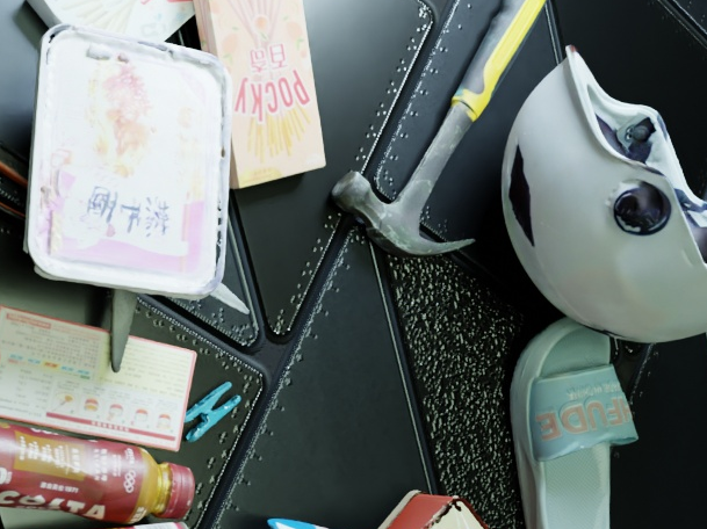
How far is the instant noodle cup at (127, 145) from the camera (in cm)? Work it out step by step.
Endpoints: (129, 37), (129, 291)
True span ≈ 17.4 cm
Apparent span = 291 − 37 = 254 px
Focal length ≈ 1070 px
Depth = focal length × true span ÷ apparent span = 1070 × 17.4 ÷ 254 = 73.3 cm
